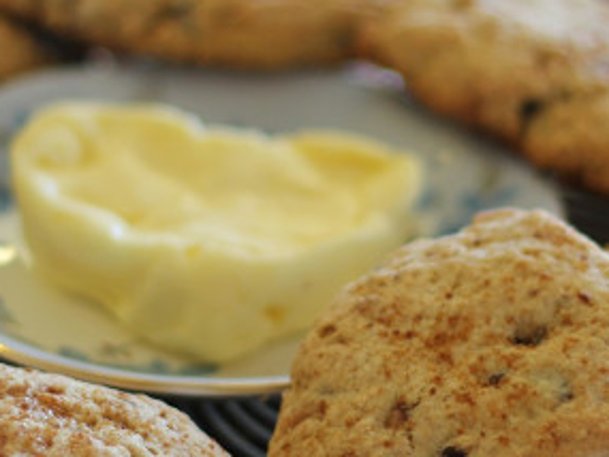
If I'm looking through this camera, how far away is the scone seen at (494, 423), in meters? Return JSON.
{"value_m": 0.400}
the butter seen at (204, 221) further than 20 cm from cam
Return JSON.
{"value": true}
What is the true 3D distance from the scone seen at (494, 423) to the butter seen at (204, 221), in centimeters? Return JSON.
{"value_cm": 12.0}
